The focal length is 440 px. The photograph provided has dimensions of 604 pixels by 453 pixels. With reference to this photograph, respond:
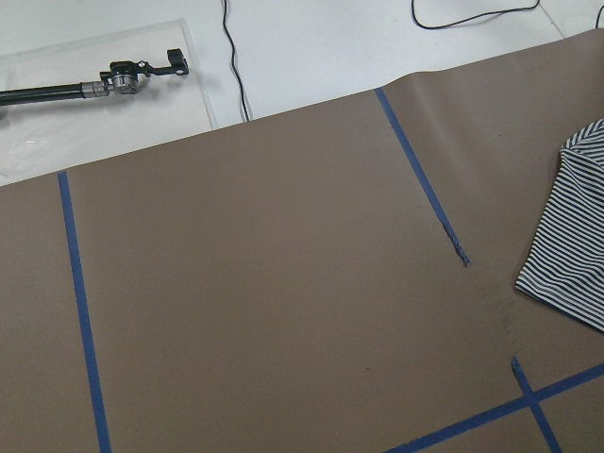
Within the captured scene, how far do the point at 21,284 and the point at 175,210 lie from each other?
17.6cm

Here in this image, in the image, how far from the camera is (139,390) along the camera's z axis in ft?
1.408

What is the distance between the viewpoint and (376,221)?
50.3 centimetres

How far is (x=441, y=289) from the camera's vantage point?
47.5cm

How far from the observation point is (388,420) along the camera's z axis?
42.5 centimetres

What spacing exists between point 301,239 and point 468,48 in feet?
1.615

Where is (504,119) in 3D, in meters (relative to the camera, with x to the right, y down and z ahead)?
(0.258, -0.140, 0.561)

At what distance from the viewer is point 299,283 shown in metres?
0.473

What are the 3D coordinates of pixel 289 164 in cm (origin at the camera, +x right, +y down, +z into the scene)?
(-1.6, -7.7, 52.7)

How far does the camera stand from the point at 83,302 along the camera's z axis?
459mm

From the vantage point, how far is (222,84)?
2.278ft

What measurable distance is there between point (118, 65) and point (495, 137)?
21.15 inches

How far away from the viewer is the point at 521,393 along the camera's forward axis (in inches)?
17.24

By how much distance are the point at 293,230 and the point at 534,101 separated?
0.364 meters

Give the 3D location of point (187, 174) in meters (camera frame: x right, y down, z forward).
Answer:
(-0.136, -0.065, 0.518)

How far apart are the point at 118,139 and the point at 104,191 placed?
0.172m

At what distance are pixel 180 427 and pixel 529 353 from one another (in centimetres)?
35.8

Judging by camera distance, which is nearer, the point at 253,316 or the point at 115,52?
the point at 253,316

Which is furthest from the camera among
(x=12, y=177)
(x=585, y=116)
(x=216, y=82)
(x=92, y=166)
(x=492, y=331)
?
(x=216, y=82)

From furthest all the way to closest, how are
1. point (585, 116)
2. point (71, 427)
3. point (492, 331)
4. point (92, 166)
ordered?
point (585, 116) > point (92, 166) > point (492, 331) > point (71, 427)

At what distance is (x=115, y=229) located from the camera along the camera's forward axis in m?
0.490

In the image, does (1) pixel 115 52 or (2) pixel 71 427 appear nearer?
(2) pixel 71 427

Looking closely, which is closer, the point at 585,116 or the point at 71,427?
the point at 71,427
